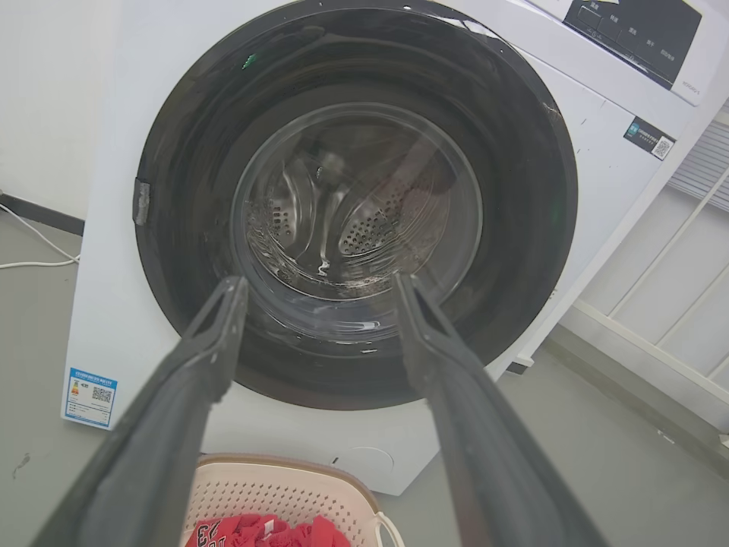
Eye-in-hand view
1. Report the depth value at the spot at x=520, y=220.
44.0 cm
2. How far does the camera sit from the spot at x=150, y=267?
40.5 cm
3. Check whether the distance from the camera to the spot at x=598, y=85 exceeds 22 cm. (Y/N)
Y
